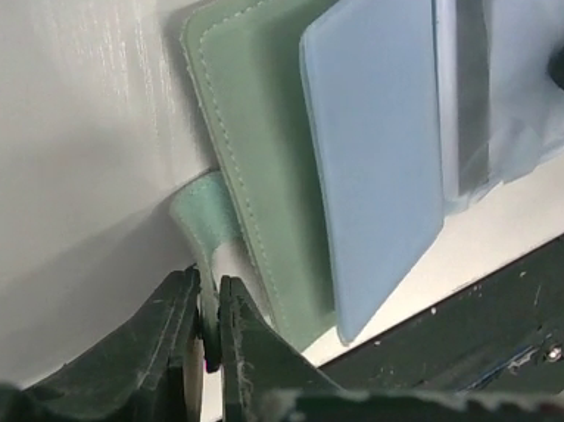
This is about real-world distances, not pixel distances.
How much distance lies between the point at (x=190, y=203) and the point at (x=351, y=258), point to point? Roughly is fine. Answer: 0.04 meters
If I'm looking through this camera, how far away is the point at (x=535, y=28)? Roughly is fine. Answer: 0.17 meters
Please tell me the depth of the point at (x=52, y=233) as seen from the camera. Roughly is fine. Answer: 0.13 meters
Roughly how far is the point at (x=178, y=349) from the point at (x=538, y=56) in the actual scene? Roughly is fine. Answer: 0.15 meters
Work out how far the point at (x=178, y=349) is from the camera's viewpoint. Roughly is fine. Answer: 0.09 meters
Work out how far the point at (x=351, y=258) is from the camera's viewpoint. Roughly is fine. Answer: 0.15 meters
